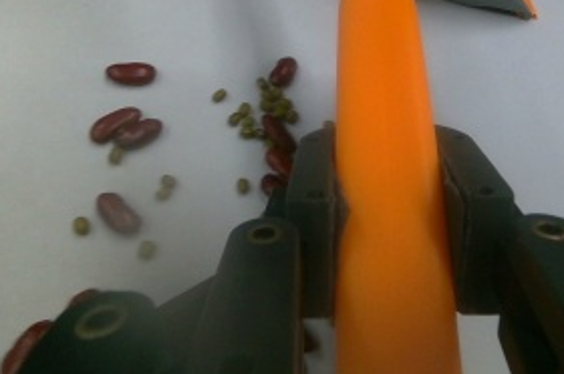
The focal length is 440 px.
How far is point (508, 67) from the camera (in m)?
0.216
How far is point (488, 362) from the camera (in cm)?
13.6
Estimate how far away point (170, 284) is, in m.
0.126
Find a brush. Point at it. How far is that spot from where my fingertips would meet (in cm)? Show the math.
Where the fingertips would meet: at (377, 171), depth ≈ 11.2 cm
Brush: at (385, 190), depth ≈ 8.3 cm
Forward = object depth − fingertip depth = 8.3 − 11.2 = -2.9 cm
Right of the fingertips ≈ -0.1 cm
Down from the fingertips ≈ 0.1 cm
Total distance = √(forward² + right² + down²) = √((-2.9)² + (-0.1)² + 0.1²) = 2.9 cm
